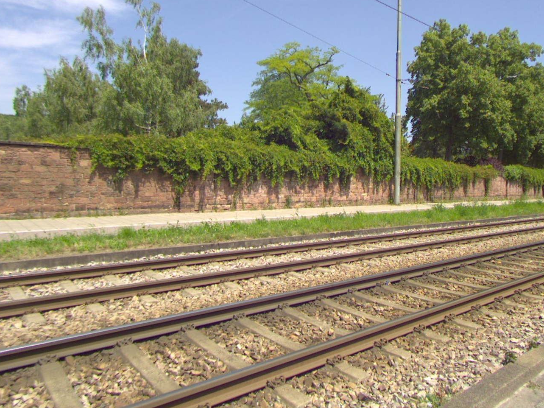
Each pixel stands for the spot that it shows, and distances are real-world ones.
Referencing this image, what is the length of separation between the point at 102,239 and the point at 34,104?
52.1 metres

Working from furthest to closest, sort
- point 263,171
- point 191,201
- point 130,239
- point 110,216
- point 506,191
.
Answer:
point 506,191 → point 263,171 → point 191,201 → point 110,216 → point 130,239

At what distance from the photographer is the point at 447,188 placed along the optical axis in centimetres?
2754

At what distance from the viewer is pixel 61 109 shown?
134 ft

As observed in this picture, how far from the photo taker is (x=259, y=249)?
29.1 feet

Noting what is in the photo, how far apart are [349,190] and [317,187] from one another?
2309 millimetres

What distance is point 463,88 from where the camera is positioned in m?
34.9

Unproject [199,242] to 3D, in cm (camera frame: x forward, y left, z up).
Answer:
(903, 154, -78)

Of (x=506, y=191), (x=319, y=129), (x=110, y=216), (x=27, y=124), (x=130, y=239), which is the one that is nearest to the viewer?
(x=130, y=239)

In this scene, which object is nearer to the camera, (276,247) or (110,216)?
(276,247)

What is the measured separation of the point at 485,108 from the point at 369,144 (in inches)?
687

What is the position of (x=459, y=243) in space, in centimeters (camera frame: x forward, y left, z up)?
(1069, -482, -97)

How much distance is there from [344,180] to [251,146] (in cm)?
591

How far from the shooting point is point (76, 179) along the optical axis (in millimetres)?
12933

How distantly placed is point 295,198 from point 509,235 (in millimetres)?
8673

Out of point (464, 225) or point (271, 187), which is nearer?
point (464, 225)

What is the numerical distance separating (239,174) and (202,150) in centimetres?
195

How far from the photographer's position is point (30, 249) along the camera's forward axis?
7.36m

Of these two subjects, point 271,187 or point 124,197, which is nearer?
point 124,197

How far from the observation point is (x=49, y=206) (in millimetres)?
12555

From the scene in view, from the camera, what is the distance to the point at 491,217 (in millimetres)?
16769

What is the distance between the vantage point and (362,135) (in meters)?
21.3

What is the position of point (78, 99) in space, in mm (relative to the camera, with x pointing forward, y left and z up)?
(38849, 17706, 9272)
